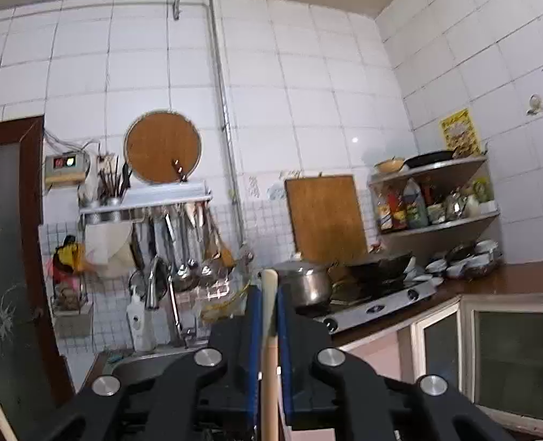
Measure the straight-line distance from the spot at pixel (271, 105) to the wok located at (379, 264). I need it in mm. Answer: 1015 mm
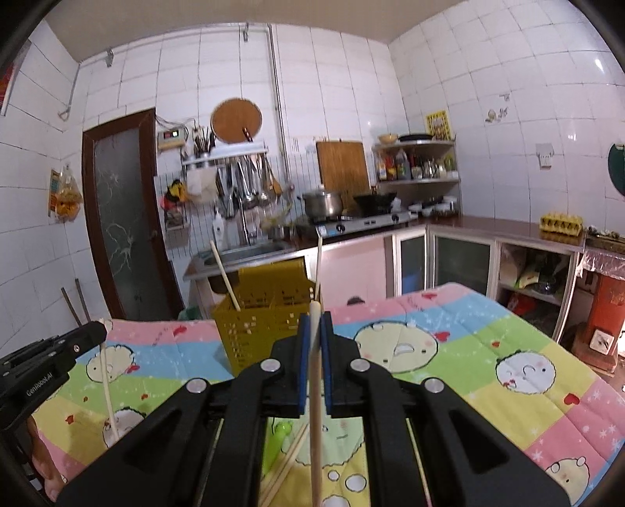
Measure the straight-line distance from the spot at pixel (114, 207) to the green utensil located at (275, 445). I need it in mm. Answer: 1811 mm
